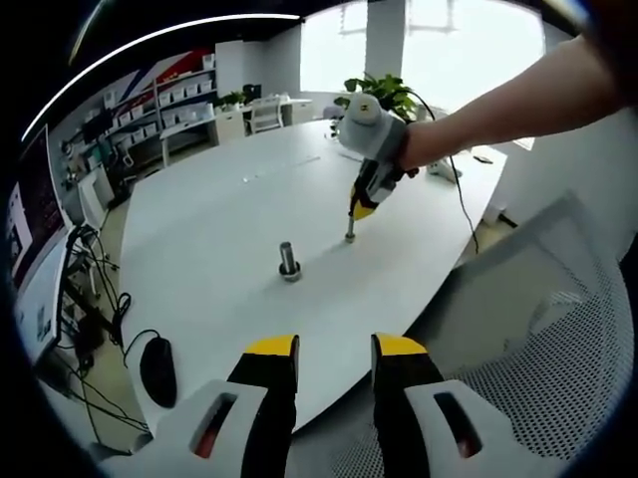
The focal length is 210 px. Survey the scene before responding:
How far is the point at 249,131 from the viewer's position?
2.896 metres

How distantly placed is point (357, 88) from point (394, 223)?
87.8cm

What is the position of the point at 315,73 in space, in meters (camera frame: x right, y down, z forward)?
(-0.312, -3.373, 3.261)

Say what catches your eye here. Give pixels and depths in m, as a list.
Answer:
- small threaded stud [350,236]: 0.399 m
- white table [209,229]: 0.427 m

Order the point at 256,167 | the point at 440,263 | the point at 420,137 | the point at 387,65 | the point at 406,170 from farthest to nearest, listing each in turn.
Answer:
the point at 387,65
the point at 256,167
the point at 440,263
the point at 406,170
the point at 420,137

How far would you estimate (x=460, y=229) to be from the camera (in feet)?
1.458

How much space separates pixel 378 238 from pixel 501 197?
7.120ft

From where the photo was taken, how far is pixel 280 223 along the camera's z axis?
44.3 cm

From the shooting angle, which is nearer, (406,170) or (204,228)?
(406,170)

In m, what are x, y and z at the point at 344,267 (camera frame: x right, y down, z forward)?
(0.023, 0.047, 0.359)

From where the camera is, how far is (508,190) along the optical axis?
1.569 metres

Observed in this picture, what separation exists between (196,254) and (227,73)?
598.9 cm

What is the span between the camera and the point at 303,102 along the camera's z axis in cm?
303.6

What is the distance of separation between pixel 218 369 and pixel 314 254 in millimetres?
254

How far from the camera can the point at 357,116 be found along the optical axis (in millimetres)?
199

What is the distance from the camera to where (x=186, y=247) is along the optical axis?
38.1cm

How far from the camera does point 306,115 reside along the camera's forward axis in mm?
3220

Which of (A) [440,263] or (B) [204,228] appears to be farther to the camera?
(B) [204,228]
